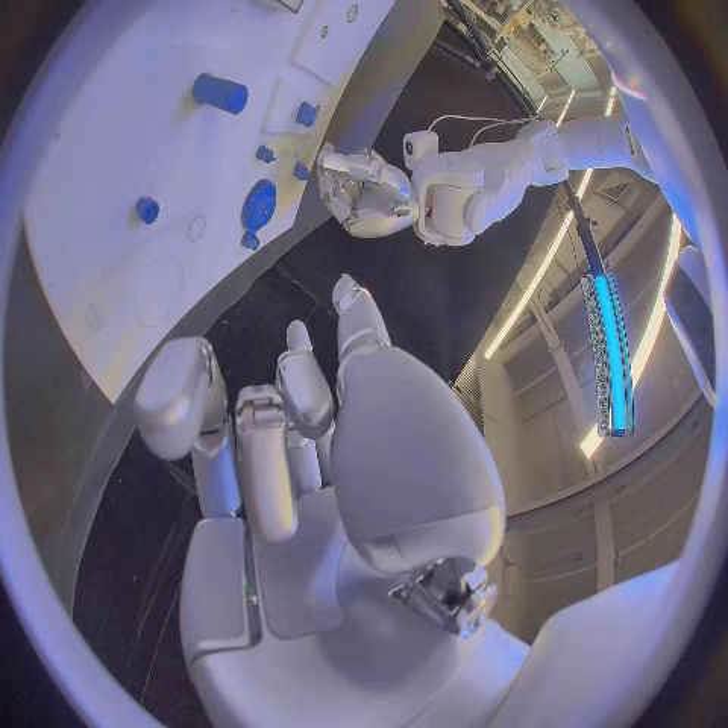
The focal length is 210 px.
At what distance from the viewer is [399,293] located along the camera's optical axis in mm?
1056

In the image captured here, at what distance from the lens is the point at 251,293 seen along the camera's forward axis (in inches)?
30.75

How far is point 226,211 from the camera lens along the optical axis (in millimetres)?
179

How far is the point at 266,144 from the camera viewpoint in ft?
0.559

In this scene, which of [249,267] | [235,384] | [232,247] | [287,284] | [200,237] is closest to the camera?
[200,237]

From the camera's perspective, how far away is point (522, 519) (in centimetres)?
132.3

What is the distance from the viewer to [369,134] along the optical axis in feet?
1.493

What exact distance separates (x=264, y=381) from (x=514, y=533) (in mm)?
2224

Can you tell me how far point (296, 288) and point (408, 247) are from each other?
1.915ft

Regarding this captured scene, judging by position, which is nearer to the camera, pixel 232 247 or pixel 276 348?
pixel 232 247

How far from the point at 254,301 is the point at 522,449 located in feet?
9.554

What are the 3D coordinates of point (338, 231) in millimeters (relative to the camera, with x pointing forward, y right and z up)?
(885, -86, 500)

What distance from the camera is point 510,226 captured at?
918mm

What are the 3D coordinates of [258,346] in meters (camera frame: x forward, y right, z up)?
(0.766, -0.397, 0.055)

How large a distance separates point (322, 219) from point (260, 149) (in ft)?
1.462

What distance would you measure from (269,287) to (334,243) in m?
0.348

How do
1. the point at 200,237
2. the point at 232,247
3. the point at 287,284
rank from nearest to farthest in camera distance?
1. the point at 200,237
2. the point at 232,247
3. the point at 287,284

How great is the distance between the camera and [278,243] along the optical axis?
1.236 feet

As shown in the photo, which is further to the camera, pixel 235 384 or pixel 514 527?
pixel 514 527

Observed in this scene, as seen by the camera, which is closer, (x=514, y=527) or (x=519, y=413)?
(x=514, y=527)

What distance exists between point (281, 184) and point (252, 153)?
9.9cm

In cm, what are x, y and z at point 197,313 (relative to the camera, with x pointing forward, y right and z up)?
(22.4, -21.6, 5.5)

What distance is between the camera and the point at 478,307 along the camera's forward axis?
1.117 meters
